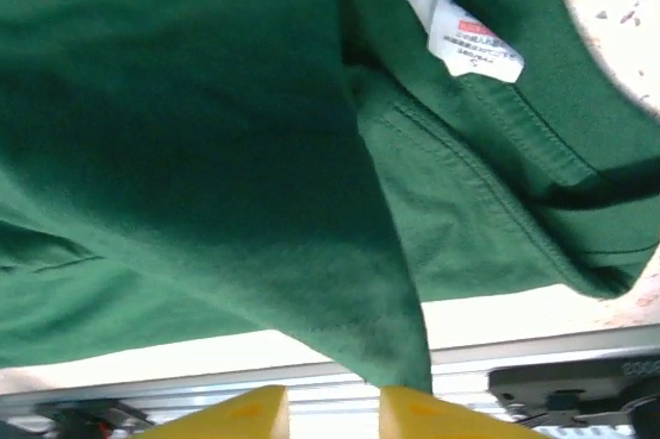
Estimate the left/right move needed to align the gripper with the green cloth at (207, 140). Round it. left: 4 centimeters
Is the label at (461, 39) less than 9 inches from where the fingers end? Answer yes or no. yes
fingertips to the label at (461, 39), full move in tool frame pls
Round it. right: 3 centimeters; up: 6 centimeters; forward: 6 centimeters
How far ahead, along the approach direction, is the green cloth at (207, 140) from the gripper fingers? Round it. 7 centimeters
